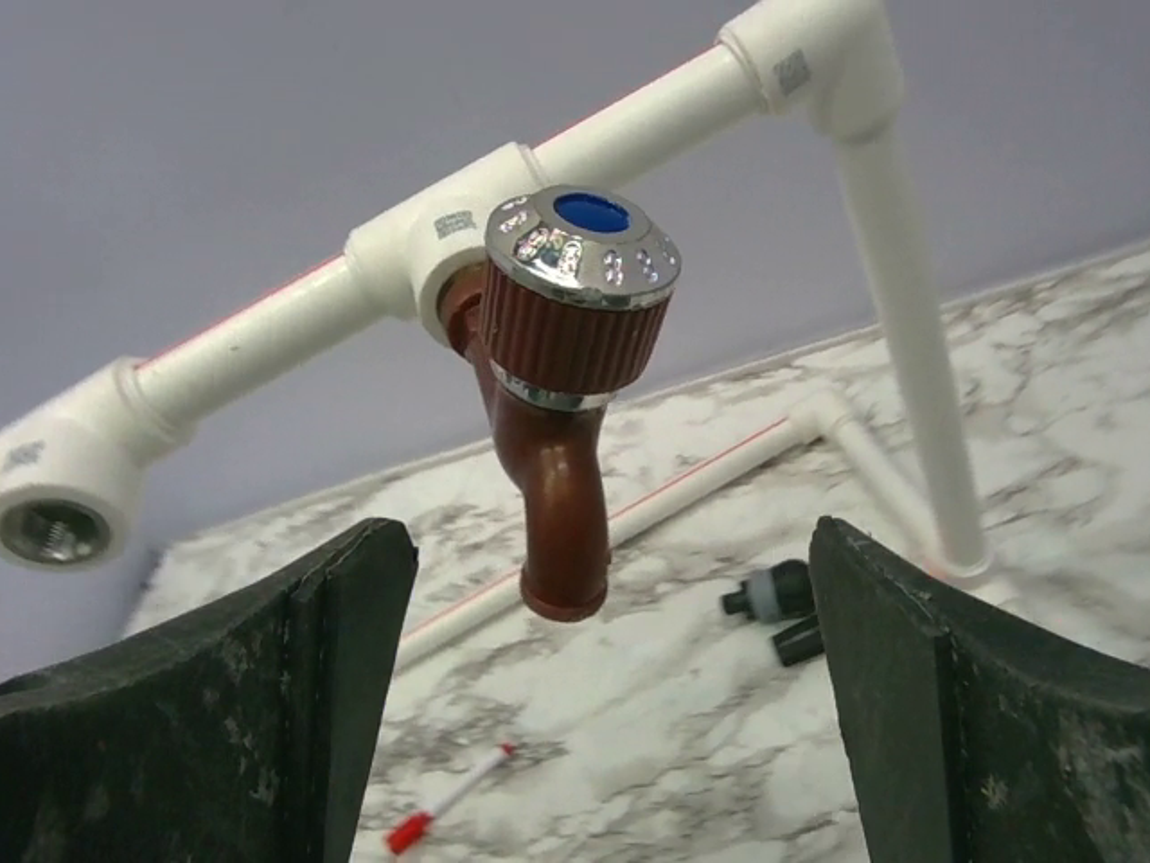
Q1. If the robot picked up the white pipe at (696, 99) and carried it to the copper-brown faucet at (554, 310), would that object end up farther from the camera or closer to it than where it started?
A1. Closer

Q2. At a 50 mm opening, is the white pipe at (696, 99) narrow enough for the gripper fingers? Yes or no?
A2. Yes

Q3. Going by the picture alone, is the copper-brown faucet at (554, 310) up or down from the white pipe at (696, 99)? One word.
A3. Down

